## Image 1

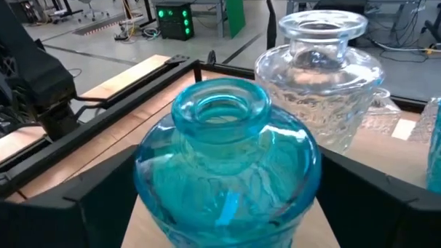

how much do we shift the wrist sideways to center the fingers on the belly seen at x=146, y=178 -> left: 1.2 inches
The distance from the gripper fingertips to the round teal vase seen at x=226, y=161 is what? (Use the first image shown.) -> around 1.3 inches
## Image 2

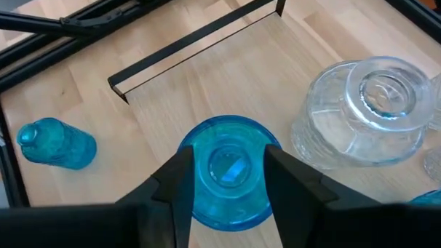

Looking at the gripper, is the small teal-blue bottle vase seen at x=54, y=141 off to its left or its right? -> left
